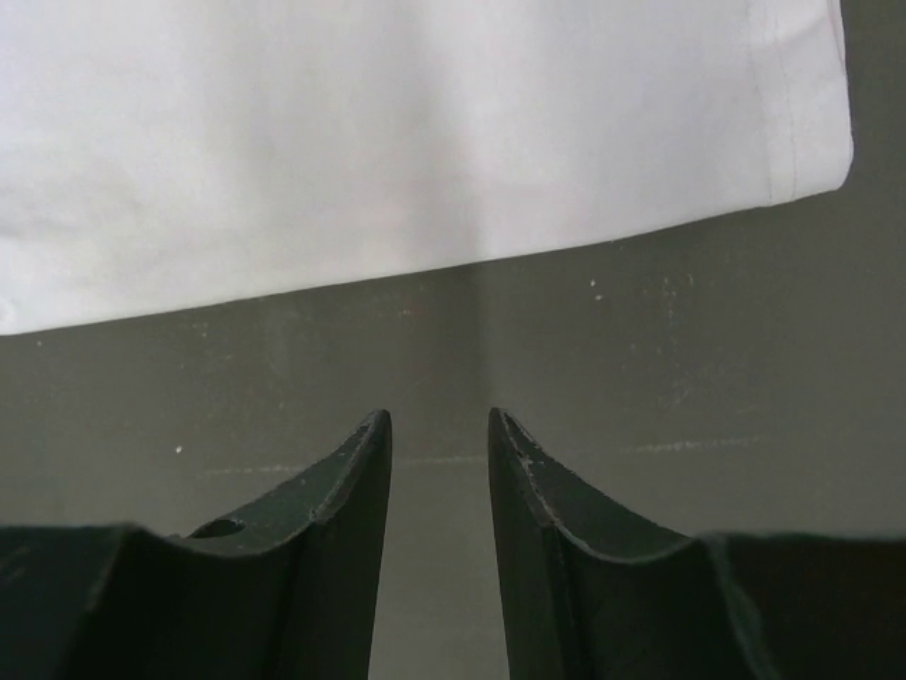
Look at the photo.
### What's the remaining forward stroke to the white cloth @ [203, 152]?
Still 9.0 cm.

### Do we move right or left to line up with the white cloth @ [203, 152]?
The answer is left.

